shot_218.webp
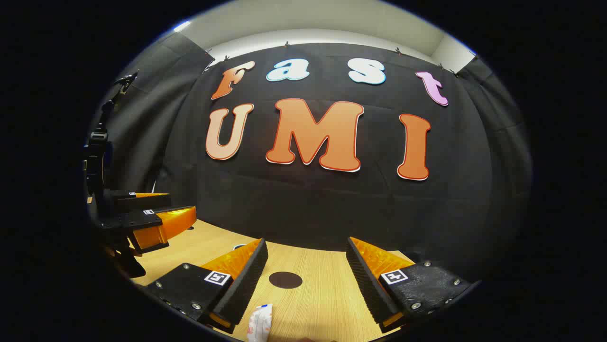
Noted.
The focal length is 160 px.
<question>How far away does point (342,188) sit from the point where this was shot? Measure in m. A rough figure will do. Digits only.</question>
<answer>0.49</answer>
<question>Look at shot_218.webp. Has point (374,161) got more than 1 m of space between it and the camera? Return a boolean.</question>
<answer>false</answer>
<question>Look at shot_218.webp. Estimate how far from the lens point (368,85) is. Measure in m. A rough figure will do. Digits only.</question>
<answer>0.49</answer>
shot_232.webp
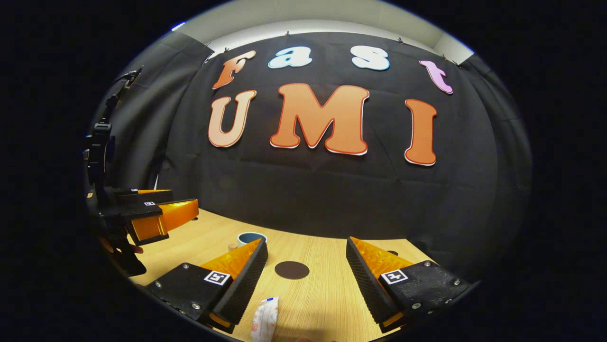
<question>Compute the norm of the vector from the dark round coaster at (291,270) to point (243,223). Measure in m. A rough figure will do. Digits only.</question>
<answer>0.36</answer>
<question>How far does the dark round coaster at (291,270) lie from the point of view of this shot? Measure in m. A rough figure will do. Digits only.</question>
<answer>0.30</answer>
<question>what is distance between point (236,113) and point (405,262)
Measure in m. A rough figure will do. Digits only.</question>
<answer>0.72</answer>
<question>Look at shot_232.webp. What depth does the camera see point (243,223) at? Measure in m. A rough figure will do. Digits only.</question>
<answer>0.58</answer>
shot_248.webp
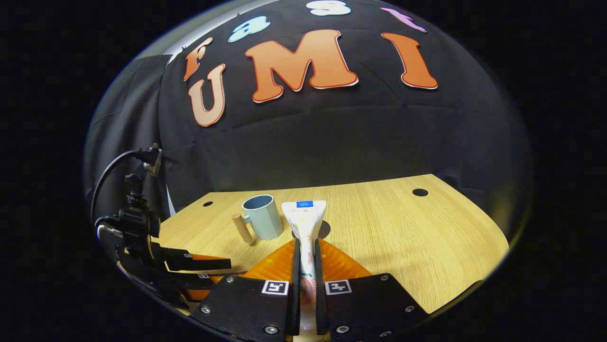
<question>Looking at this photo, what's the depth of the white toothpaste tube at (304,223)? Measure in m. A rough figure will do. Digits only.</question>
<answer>0.14</answer>
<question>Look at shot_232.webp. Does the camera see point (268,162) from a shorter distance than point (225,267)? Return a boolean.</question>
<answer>false</answer>
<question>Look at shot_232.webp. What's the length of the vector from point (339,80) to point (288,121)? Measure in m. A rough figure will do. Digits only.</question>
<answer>0.28</answer>
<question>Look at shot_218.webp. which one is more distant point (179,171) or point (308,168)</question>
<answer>point (179,171)</answer>
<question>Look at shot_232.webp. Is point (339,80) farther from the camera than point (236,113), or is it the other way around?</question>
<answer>point (236,113)</answer>
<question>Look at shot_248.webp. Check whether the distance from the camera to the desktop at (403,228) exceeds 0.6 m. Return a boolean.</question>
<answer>false</answer>
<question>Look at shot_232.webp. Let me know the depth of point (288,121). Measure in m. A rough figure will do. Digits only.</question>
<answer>0.51</answer>
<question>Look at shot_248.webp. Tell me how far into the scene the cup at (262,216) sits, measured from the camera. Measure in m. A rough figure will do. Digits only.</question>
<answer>0.27</answer>
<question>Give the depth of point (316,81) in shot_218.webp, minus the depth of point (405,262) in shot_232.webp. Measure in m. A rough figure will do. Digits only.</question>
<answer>0.46</answer>
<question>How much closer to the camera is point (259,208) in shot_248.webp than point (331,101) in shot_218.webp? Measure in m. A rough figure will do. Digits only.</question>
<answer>0.25</answer>
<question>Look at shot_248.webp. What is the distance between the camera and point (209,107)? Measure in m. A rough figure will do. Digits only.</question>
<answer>0.49</answer>
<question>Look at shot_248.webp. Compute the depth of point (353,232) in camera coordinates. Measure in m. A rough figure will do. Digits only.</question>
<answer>0.27</answer>
